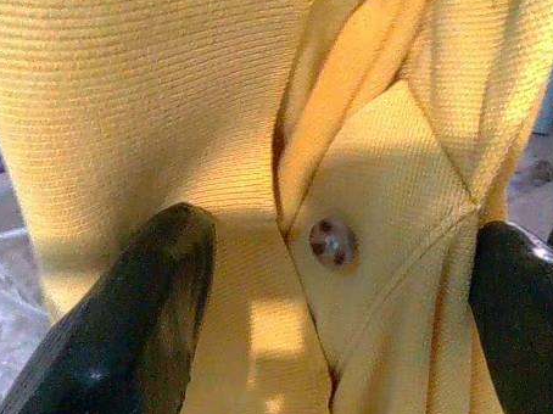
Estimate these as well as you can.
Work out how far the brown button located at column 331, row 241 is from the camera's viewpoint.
Approximately 10.6 cm.
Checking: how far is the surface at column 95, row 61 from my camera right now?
Approximately 7.0 cm.
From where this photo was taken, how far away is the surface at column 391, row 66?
Approximately 9.9 cm.
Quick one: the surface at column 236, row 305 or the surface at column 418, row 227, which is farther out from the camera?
The surface at column 236, row 305.
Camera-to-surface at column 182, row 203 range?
Approximately 9.7 cm.
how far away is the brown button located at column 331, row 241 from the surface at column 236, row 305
Approximately 2.6 cm.
